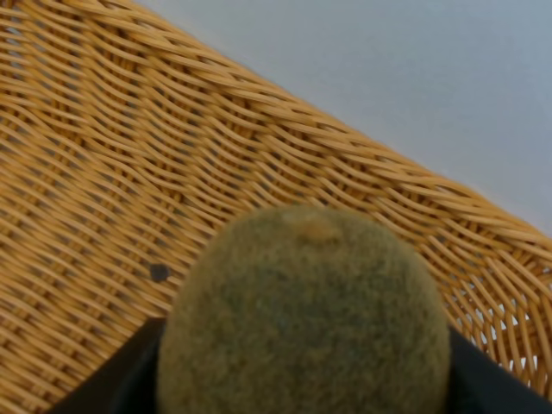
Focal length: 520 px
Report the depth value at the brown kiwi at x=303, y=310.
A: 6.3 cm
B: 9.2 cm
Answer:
B
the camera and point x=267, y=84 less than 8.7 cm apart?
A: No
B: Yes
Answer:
A
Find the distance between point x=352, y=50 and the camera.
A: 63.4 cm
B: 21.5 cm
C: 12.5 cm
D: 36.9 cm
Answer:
B
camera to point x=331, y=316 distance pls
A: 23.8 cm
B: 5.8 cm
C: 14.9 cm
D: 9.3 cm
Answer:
D
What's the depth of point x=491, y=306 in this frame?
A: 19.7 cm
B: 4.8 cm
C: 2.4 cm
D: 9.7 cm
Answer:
A
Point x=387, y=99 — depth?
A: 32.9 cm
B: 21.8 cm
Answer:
B
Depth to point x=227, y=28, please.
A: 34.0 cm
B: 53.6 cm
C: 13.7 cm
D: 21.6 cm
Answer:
D
